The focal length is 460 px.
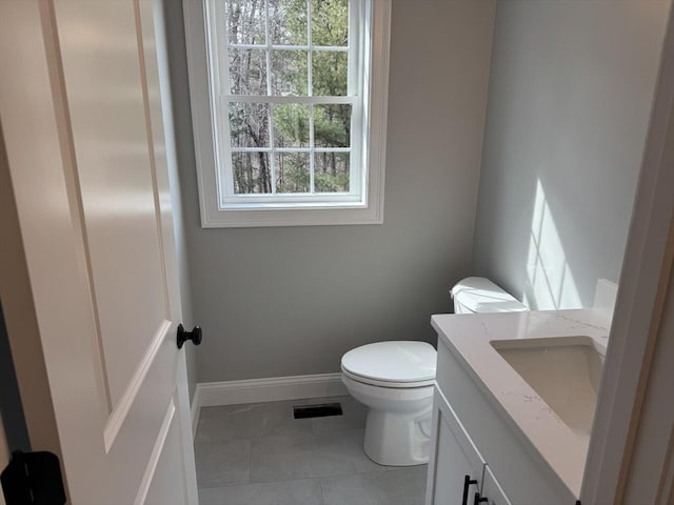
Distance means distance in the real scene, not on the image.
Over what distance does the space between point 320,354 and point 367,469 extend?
66 centimetres

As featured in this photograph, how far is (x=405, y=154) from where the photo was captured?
2.26m

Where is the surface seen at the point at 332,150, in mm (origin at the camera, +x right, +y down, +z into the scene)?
(-24, -511, 2334)

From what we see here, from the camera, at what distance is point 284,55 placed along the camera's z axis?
7.17 feet

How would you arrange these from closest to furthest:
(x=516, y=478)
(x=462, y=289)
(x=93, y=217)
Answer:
(x=93, y=217) < (x=516, y=478) < (x=462, y=289)

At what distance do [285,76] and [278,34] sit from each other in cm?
19

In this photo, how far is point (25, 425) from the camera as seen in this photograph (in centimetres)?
52

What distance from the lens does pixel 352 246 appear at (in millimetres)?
2352

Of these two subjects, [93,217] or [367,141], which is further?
[367,141]

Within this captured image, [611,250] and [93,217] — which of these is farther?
[611,250]

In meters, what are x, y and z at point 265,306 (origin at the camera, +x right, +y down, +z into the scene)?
(-0.36, 0.28, 2.37)

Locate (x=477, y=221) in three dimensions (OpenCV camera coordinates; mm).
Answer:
(717, -158, 2365)

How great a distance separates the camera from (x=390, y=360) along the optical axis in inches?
79.7

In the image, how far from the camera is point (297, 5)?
2.13m

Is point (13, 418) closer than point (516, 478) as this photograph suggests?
Yes

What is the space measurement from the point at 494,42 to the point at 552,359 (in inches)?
60.9

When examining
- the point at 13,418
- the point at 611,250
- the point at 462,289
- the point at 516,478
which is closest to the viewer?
the point at 13,418

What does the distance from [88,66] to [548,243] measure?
1.59 metres

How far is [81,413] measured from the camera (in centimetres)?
61

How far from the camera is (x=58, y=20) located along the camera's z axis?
0.59m

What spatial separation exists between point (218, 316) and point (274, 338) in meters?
0.31

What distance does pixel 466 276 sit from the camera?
2471 mm

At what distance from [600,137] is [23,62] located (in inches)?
59.6
